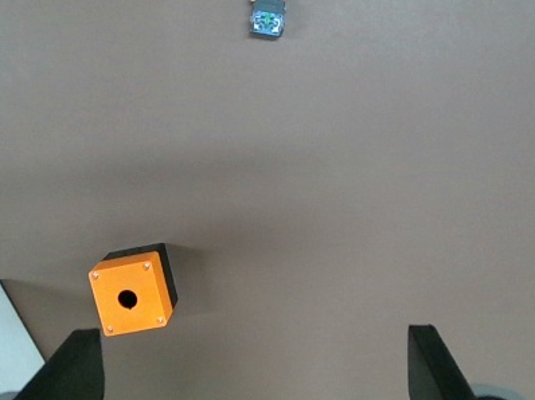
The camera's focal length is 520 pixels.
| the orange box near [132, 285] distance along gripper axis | 397 millimetres |
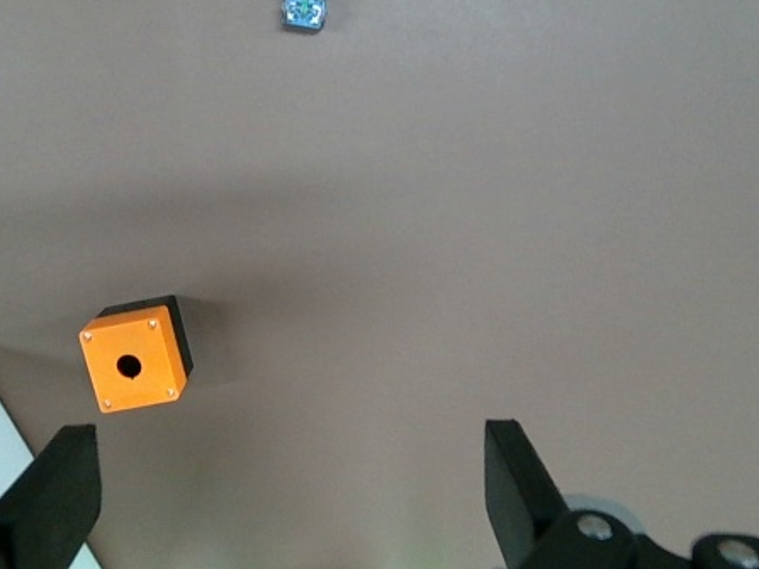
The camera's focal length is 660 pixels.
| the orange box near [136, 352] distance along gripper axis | 396 millimetres |
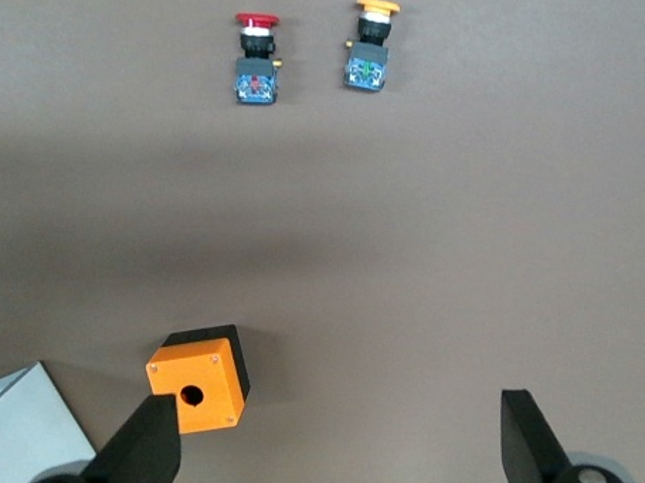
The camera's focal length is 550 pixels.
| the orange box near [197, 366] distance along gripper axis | 336 millimetres |
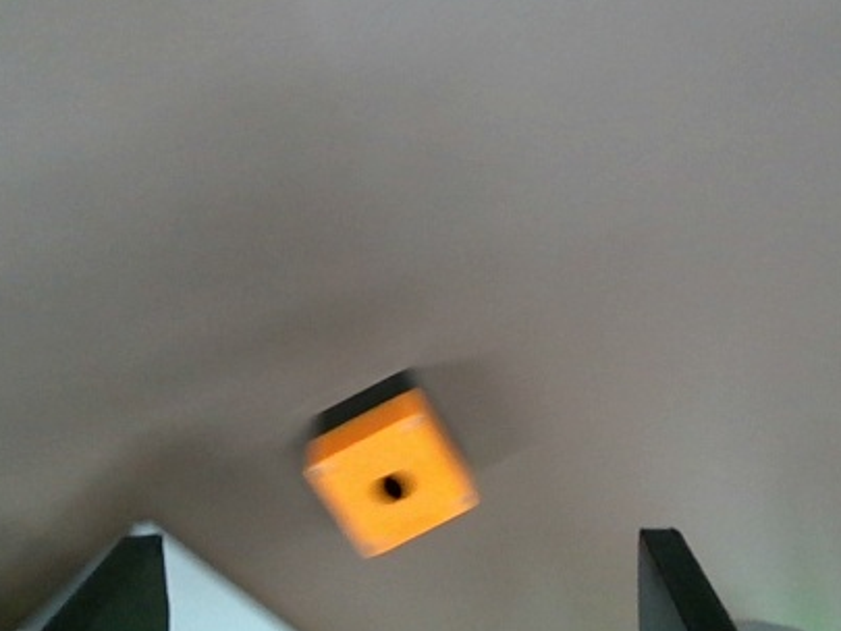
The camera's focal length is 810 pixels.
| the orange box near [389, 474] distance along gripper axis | 337 millimetres |
